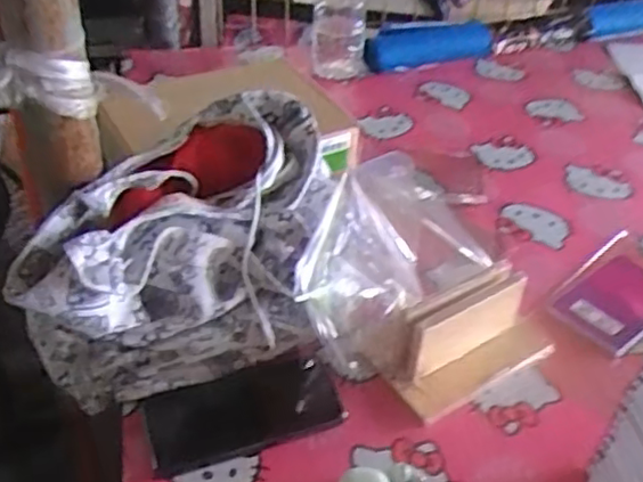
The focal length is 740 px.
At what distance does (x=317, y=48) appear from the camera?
108.9cm

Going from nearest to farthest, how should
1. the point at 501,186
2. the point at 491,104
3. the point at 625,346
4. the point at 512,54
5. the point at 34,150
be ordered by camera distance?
1. the point at 34,150
2. the point at 625,346
3. the point at 501,186
4. the point at 491,104
5. the point at 512,54

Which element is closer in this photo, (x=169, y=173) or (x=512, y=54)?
(x=169, y=173)

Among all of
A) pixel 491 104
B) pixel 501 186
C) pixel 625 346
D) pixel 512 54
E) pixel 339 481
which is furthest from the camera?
pixel 512 54

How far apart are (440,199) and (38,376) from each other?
3.045 ft

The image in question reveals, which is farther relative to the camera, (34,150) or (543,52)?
(543,52)

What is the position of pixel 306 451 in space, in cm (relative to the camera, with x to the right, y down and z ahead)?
(-1.3, 17.2, 59.9)

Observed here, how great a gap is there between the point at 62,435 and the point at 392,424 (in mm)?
1036

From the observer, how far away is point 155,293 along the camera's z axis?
24.93 inches

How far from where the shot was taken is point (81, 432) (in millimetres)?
1452

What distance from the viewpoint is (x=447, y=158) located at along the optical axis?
38.23 inches

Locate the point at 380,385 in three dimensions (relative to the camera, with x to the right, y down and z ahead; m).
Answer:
(0.052, 0.129, 0.655)

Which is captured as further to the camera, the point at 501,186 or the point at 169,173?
the point at 501,186

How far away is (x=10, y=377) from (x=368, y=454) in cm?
104.5

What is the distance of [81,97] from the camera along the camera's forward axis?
590mm

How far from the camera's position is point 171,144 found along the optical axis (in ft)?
2.273

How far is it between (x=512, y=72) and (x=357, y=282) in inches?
23.85

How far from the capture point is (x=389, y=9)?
129.9 cm

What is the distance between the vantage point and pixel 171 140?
69.1 centimetres

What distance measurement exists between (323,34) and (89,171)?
53.8 cm

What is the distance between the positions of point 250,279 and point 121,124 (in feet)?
0.965

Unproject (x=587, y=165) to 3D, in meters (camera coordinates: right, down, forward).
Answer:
(0.345, -0.098, 0.954)

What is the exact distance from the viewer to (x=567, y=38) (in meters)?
1.232
